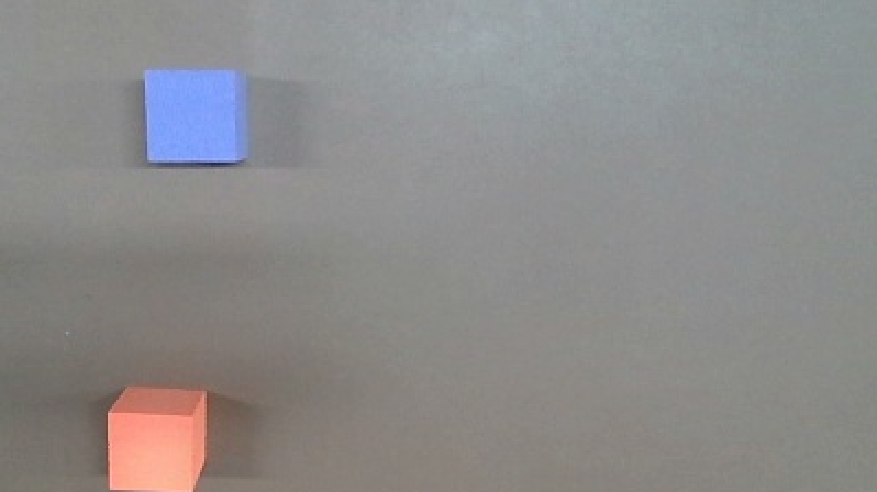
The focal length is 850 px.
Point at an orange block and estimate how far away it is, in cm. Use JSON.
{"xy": [157, 427], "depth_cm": 61.0}
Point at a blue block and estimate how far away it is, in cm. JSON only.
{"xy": [196, 108], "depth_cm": 56.1}
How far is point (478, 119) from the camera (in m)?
0.617
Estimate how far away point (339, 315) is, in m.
0.650
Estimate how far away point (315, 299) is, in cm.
64.8
